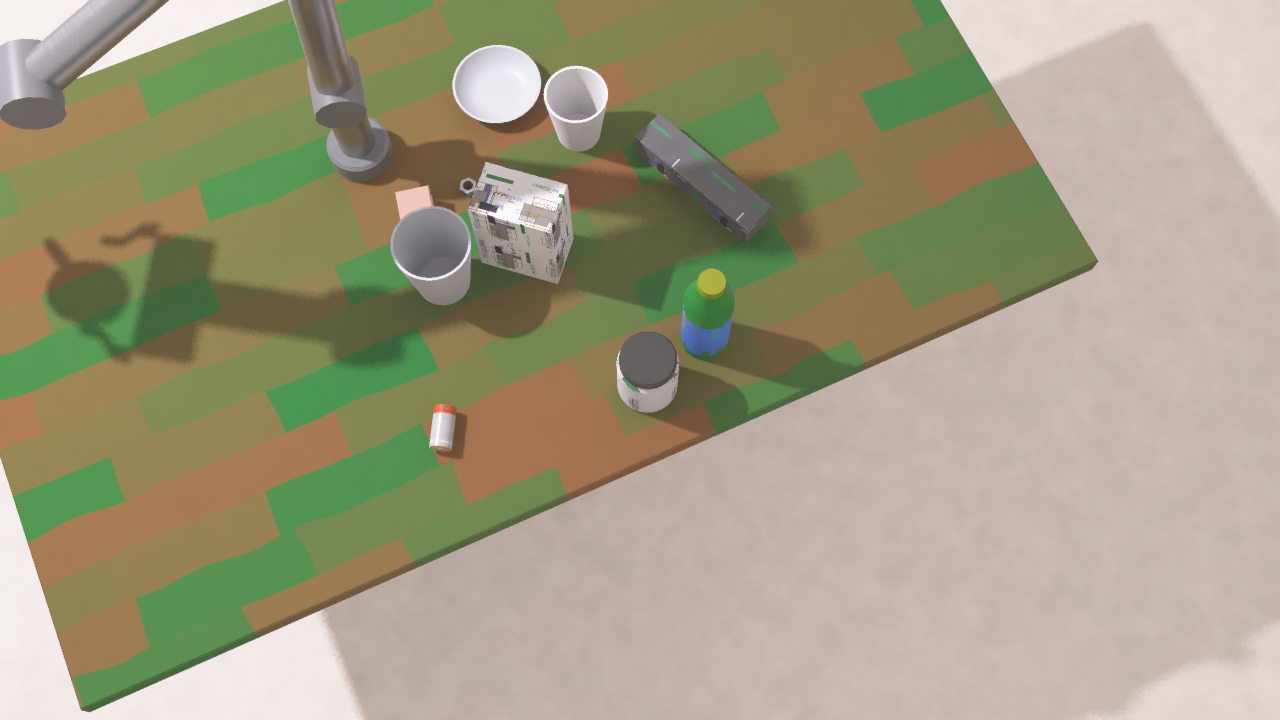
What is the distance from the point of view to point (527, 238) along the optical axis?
1585 mm

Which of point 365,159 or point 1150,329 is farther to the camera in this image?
point 1150,329

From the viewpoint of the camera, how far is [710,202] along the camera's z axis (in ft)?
5.555

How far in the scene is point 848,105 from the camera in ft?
5.814

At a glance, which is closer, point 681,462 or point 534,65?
point 534,65

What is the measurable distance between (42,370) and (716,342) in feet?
2.604

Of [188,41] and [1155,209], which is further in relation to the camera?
[1155,209]

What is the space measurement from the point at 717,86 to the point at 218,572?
2.764 ft

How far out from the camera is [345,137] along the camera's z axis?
5.440 feet

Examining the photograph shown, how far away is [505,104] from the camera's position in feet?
5.797

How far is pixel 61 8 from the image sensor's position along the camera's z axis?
2728mm

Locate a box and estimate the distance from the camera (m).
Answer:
(702, 178), 1.698 m

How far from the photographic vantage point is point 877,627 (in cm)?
234.7

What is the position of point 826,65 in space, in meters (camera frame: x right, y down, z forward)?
(0.238, -0.375, 1.791)

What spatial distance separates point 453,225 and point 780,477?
99.5 cm

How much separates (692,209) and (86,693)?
2.908 ft

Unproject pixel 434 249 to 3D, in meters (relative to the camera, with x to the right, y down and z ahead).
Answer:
(-0.246, -0.132, 1.681)

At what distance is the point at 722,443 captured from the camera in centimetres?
244.9

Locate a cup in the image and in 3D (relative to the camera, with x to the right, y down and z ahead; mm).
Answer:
[434, 253], at (-247, -128, 1688)
